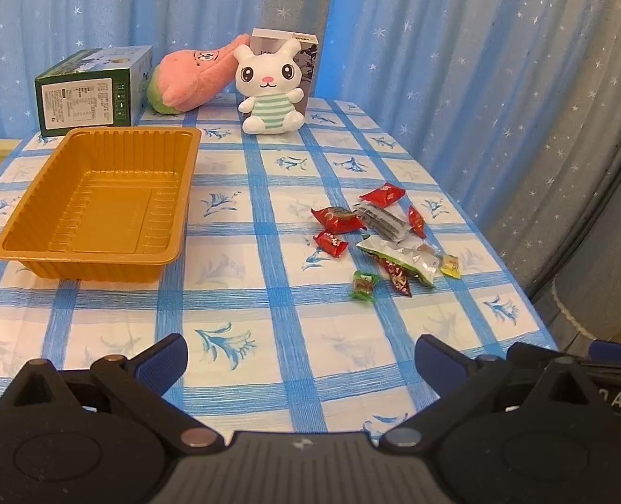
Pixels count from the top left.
Q1. farther from camera: pixel (467, 78) or pixel (200, 92)?
A1. Pixel (467, 78).

Q2. need distance pixel (200, 92) to pixel (284, 173)
A2. Approximately 0.277 m.

Q3. Which is nearest the camera out of pixel (548, 29) and pixel (201, 282)?
A3. Pixel (201, 282).

Q4. At what distance from the camera does pixel (426, 201) appear?
A4. Approximately 0.581 m.

Q5. How far into the scene is pixel (208, 263), counting from the camera?
A5. Approximately 0.387 m.

